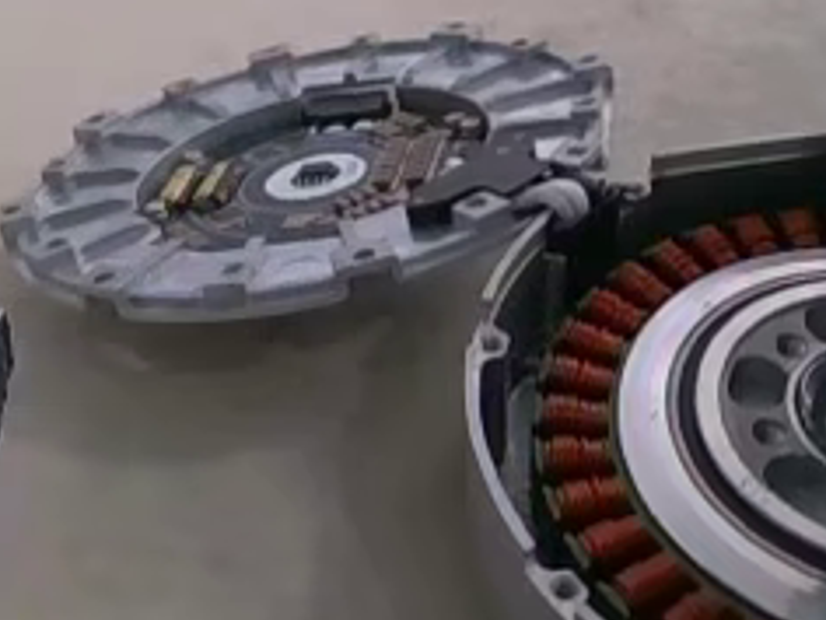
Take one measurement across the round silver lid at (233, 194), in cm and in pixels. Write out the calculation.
Real span ≈ 9.3 cm
Opposite edges: (7, 251), (615, 99)
Span in pixels = √((615 - 7)² + (251 - 99)²) = 627 px
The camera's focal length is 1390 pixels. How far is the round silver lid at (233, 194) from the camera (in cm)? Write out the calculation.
Distance from the camera = focal length · real span / span in pixels = 1390 · 9.3 / 627 = 20.6 cm
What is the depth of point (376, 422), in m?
0.187
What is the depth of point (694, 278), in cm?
17.2
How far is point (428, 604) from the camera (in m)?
0.164
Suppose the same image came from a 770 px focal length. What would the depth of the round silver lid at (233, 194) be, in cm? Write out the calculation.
Distance from the camera = focal length · real span / span in pixels = 770 · 9.3 / 627 = 11.4 cm
